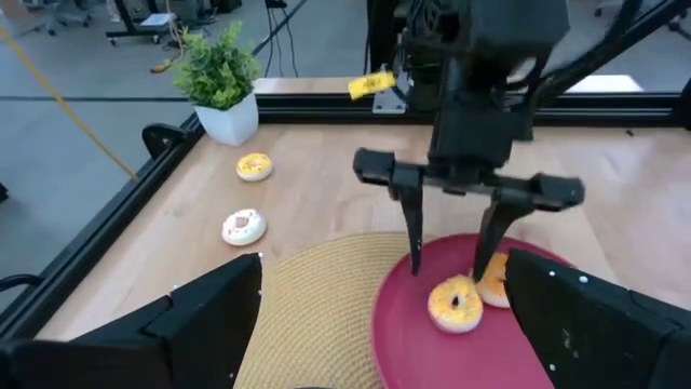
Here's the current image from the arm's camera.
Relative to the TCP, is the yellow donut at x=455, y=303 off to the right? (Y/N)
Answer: Y
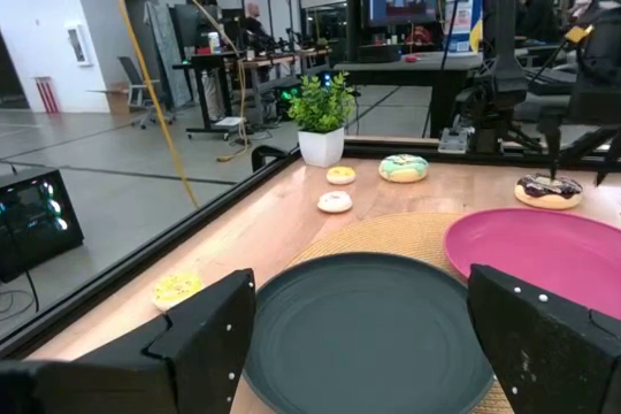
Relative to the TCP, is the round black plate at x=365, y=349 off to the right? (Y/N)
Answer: Y
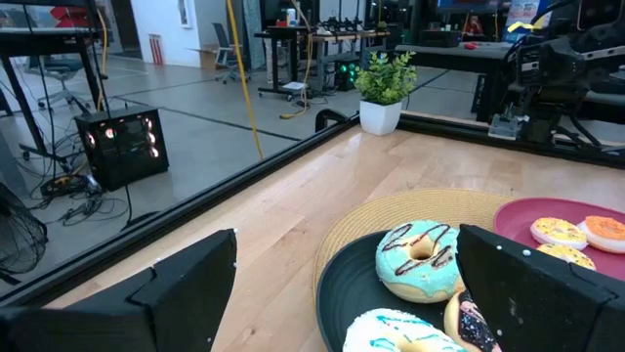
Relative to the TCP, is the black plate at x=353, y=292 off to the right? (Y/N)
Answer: Y
